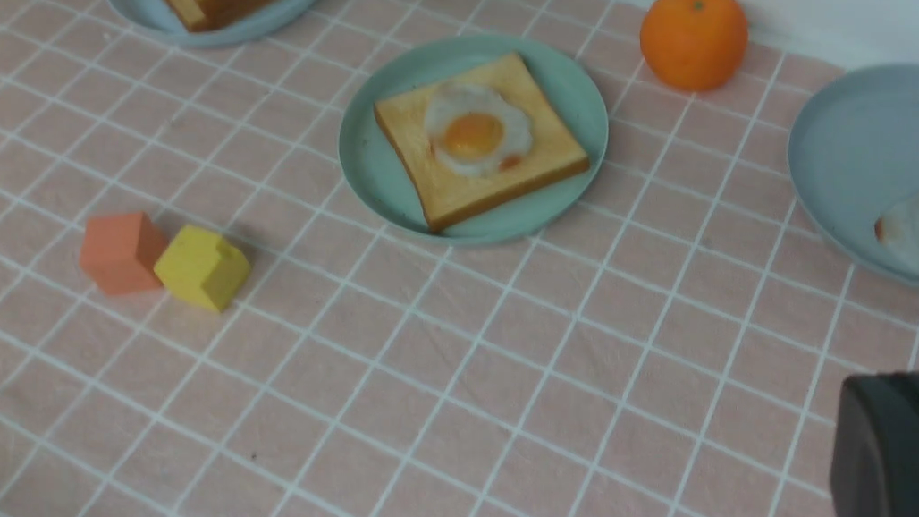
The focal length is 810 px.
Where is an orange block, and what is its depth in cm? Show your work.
Location: (122, 246)
Edges: (119, 215), (127, 292)
Span in the image = √((127 - 119)² + (292 - 215)²) = 77 px
True span ≈ 4.8 cm
Depth = focal length · true span / span in the image = 810 · 4.8 / 77 = 50.5 cm
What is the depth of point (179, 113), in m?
0.603
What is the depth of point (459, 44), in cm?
61.4
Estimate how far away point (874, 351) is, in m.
0.485
